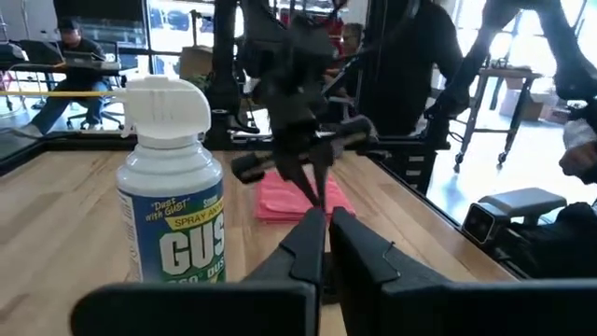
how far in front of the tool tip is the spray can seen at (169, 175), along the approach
~7.8 cm
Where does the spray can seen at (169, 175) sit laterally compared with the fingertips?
9.2 cm to the left
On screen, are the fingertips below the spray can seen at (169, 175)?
Yes
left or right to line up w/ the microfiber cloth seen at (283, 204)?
Left
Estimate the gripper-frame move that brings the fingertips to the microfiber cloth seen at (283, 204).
3.6 cm to the left, 14.0 cm down, 29.7 cm forward
